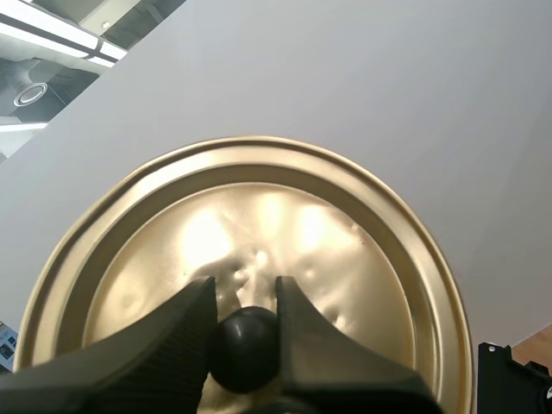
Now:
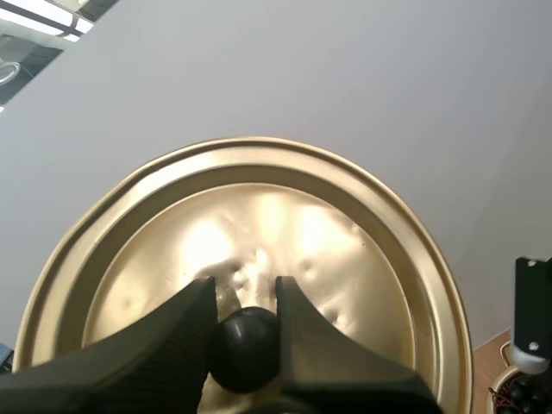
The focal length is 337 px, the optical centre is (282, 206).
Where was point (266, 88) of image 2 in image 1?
[279, 107]
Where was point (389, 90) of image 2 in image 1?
[394, 108]
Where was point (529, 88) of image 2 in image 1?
[529, 106]
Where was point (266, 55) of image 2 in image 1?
[280, 77]
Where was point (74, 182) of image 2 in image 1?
[103, 192]
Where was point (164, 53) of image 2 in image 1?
[187, 76]
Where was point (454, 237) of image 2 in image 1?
[460, 249]
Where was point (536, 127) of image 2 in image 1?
[537, 143]
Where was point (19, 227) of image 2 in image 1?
[52, 233]
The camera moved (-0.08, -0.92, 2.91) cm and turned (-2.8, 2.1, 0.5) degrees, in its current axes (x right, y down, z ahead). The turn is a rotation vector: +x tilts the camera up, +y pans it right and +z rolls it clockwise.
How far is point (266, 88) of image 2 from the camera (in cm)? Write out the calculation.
In image 1: (279, 107)
Lens distortion: small
Corrected for the turn = (279, 107) rotated by (2.8, -2.1, -0.5) degrees = (266, 89)
Disparity in y = 89 - 88 = 1 px, too small to triangulate
Depth by eye: about 42.4 cm
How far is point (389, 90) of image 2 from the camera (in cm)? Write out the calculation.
In image 1: (394, 108)
Lens distortion: small
Corrected for the turn = (394, 108) rotated by (2.8, -2.1, -0.5) degrees = (381, 90)
Disparity in x = 381 - 389 = -8 px, too small to triangulate
Depth by eye: about 44.4 cm
